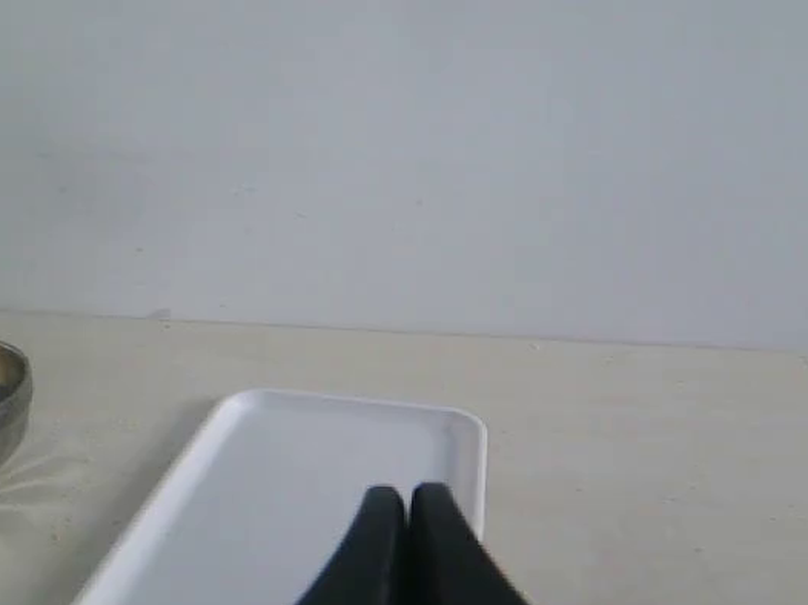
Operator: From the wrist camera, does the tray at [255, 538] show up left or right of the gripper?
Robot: Left, that's it.
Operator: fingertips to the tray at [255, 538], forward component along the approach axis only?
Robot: The tray at [255, 538] is 26.9 cm ahead.
